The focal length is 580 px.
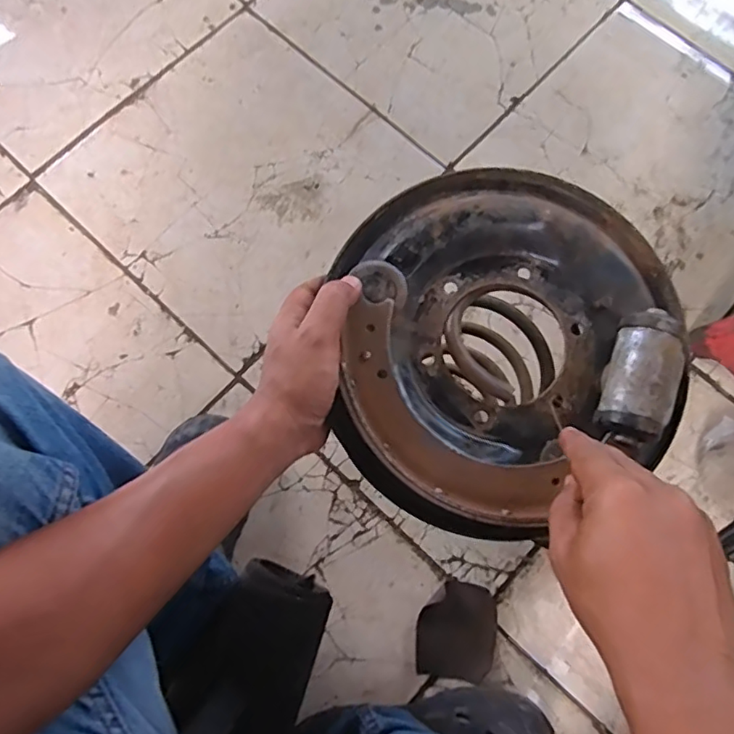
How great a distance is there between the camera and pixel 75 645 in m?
0.29

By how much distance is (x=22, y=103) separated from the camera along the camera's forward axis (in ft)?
2.71

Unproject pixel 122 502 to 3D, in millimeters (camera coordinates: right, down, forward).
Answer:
(-136, 75, 320)

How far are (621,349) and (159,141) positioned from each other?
27.41 inches

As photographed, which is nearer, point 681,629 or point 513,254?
point 681,629

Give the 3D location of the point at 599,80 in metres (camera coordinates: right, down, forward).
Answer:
(0.339, -0.418, 0.843)

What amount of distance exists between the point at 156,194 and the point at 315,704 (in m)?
0.67

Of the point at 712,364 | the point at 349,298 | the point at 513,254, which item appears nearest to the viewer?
the point at 349,298

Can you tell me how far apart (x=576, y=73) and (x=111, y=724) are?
0.94m

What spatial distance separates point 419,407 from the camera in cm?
41.2

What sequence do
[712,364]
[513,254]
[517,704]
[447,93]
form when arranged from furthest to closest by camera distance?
[447,93] > [712,364] > [517,704] > [513,254]

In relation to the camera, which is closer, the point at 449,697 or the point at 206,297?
the point at 449,697

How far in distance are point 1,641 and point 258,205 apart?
625 mm

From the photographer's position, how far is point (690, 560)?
0.25 meters

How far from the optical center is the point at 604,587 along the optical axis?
26.3 cm

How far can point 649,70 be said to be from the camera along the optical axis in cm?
84.5

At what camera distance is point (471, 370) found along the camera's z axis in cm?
41.2

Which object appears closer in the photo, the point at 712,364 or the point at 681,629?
the point at 681,629

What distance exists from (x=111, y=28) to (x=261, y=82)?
243 mm

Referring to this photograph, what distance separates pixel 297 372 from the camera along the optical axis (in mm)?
363

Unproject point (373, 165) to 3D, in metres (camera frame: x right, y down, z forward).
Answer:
(0.010, -0.281, 0.808)

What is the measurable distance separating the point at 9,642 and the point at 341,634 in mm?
449

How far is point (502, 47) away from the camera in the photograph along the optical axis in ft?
2.80
